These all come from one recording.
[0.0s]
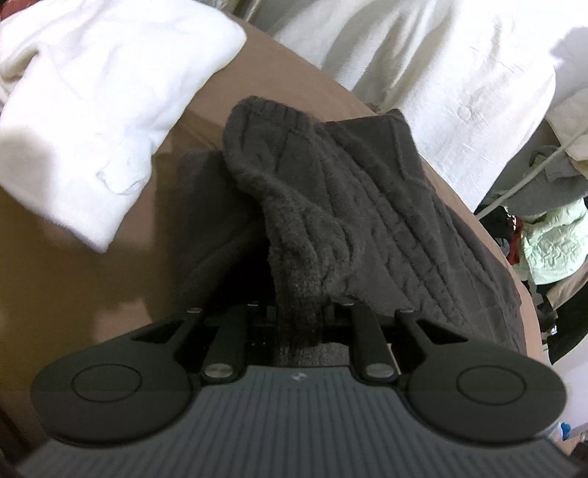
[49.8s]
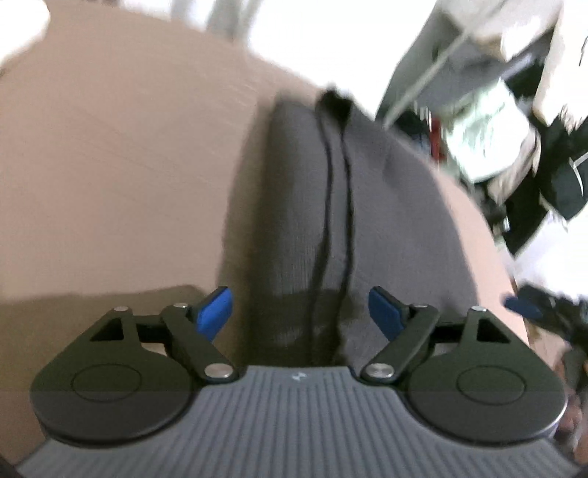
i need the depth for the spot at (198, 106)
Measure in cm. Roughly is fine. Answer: 26
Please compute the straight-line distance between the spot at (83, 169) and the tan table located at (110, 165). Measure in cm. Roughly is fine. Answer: 2
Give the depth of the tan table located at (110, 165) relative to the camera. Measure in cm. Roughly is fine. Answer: 17
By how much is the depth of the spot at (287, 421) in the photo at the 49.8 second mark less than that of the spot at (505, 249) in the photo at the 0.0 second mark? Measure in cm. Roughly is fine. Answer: 91
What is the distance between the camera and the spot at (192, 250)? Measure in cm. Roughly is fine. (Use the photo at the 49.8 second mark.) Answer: 18
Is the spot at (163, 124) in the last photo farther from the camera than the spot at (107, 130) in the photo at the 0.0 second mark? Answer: yes
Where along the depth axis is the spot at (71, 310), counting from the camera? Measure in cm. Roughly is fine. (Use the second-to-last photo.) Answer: 12
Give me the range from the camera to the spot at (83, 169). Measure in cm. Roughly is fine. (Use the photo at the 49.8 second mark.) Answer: 15
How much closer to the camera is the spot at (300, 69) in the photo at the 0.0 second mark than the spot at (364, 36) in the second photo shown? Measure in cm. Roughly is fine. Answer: 13
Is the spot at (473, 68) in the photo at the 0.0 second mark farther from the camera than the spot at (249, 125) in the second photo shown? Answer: yes
